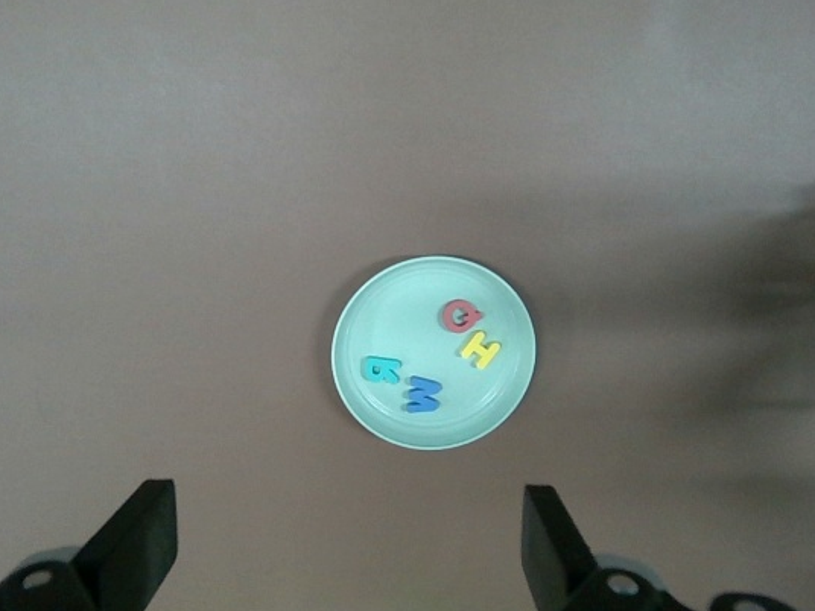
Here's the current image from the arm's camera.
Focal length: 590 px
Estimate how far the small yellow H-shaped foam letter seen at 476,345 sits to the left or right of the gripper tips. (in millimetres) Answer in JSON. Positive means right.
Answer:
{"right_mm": 98}
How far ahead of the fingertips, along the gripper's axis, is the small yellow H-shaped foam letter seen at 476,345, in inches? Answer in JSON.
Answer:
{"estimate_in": 16.8}
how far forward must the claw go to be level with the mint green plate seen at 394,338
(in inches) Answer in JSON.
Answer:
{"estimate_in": 16.8}
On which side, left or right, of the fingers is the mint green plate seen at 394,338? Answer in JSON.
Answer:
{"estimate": "right"}
